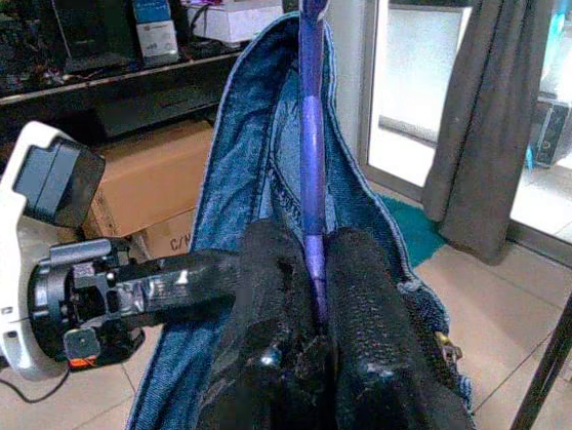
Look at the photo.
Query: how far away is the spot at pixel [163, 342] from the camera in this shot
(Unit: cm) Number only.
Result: 18.5
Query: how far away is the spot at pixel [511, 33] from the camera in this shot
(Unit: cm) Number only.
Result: 100.6
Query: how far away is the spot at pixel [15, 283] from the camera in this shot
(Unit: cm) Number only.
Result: 19.2
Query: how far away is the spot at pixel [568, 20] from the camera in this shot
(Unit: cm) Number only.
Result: 103.5
